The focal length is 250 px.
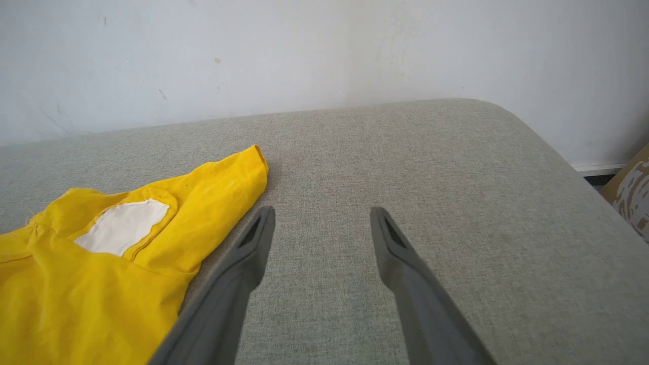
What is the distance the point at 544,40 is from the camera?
393 millimetres

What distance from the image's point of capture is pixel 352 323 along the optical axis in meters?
0.15

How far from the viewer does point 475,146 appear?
27.6 centimetres

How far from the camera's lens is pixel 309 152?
277 mm

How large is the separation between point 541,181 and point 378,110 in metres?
0.20

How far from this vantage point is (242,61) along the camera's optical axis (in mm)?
420

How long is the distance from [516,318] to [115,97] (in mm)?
644

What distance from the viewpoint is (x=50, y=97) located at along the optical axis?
1.502 ft

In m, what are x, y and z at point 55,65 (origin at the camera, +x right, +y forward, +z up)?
(-0.467, 0.417, 0.203)

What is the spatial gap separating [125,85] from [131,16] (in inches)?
5.07

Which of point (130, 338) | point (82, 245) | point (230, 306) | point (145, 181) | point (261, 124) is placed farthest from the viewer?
point (261, 124)

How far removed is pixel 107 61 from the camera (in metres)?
0.42

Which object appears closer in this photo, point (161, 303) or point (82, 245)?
point (161, 303)

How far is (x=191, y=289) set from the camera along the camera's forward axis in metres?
0.17

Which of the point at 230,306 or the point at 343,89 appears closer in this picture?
the point at 230,306

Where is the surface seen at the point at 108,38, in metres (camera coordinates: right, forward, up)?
(-0.342, 0.389, 0.230)

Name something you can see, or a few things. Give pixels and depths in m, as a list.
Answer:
- sleeve [223, 188]: 0.218 m

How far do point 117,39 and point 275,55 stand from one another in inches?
9.98
